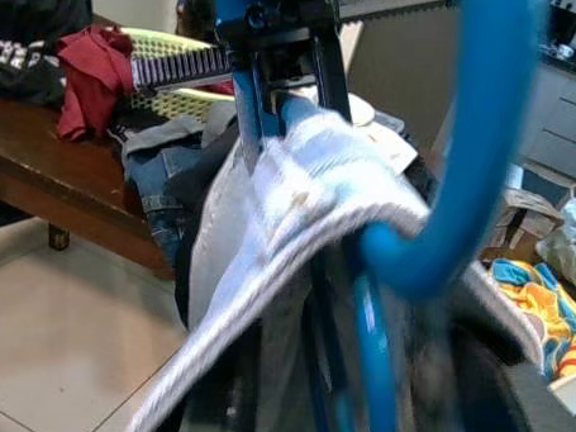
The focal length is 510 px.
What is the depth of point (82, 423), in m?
1.016
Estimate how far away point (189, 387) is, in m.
0.071
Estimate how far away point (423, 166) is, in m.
0.713
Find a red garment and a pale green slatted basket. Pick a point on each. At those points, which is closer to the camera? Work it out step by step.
Red garment: pixel (93, 53), depth ≈ 61.2 cm
Pale green slatted basket: pixel (152, 43), depth ≈ 69.5 cm
Compare the depths: 61.2 < 69.5
Closer to the camera: red garment
